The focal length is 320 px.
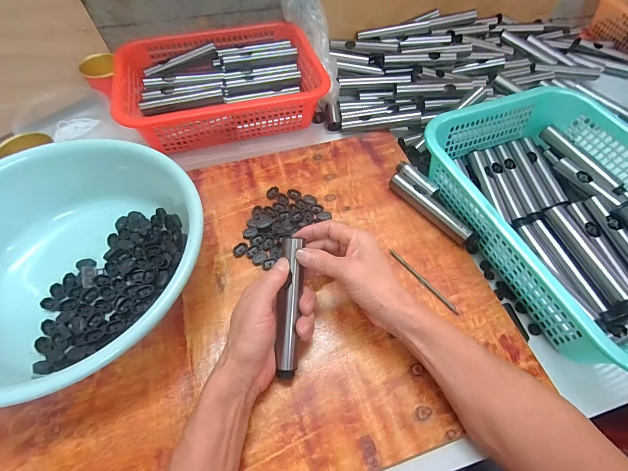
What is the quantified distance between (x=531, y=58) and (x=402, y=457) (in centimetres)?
80.7

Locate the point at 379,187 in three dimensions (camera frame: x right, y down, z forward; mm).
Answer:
(105, -76, 509)

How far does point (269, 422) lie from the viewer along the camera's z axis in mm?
335

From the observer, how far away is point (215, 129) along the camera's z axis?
20.34 inches

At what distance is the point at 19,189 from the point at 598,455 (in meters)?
0.661

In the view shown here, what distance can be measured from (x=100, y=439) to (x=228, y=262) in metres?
0.227

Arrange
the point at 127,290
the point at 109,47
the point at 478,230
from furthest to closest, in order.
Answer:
the point at 109,47
the point at 478,230
the point at 127,290

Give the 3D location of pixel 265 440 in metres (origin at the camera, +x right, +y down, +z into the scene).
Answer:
(-0.050, 0.211, 0.328)

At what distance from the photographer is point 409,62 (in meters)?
0.602

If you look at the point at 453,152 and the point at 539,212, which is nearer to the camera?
the point at 539,212

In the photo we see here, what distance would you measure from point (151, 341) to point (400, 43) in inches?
26.18

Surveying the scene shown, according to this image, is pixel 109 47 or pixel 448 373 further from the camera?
pixel 109 47

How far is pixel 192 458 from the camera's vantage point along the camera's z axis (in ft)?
0.890

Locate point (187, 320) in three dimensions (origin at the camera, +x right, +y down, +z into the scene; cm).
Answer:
(-15.4, 10.4, 38.9)

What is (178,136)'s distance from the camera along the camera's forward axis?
0.510 m

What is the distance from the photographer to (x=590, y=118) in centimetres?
49.8

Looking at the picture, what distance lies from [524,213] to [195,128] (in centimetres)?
52.0

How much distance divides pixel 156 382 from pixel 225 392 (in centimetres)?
11.3

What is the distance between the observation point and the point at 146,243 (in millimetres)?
431

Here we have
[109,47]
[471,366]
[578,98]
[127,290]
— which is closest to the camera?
[471,366]

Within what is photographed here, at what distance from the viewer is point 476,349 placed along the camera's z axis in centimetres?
31.5

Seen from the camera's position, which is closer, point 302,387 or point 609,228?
point 302,387

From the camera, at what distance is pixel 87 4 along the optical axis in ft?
1.697
